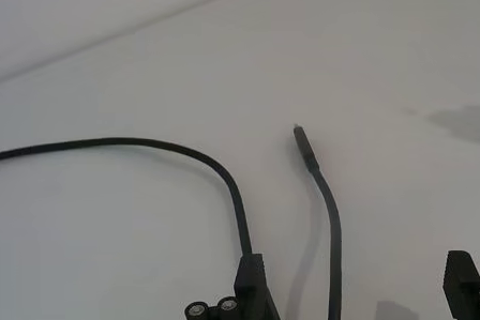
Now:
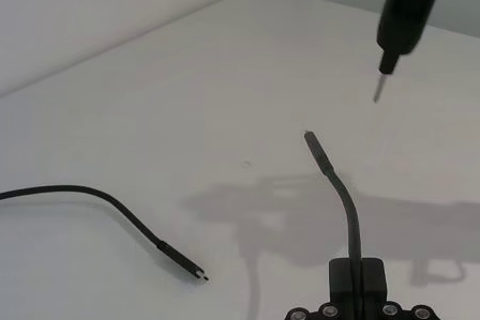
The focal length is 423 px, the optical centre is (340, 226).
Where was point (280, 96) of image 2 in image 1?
[444, 38]
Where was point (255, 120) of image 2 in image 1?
[415, 62]
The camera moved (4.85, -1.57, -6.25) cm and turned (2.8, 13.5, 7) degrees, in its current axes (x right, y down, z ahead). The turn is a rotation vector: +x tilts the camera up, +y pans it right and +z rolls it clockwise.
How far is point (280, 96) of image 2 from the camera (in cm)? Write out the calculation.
Same point in image 1: (444, 38)
Lens distortion: small
Corrected for the turn = (444, 38) rotated by (-2.8, -13.5, -7) degrees = (320, 61)
Parallax in x = 320 - 280 = 40 px
Pixels from centre = 320 - 340 = -20 px
Depth = (focal length * move right - pixels from centre * move ahead) / parallax = (423 * 4.85 - (-20) * (-6.25)) / 40 = (2051.55 - 125) / 40 = 1926.55 / 40 = 48.2 cm
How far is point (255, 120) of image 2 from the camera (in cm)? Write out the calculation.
Same point in image 1: (415, 62)
Lens distortion: small
Corrected for the turn = (415, 62) rotated by (-2.8, -13.5, -7) degrees = (296, 85)
Parallax in x = 296 - 255 = 41 px
Pixels from centre = 296 - 340 = -44 px
Depth = (focal length * move right - pixels from centre * move ahead) / parallax = (423 * 4.85 - (-44) * (-6.25)) / 41 = (2051.55 - 275) / 41 = 1776.55 / 41 = 43.3 cm
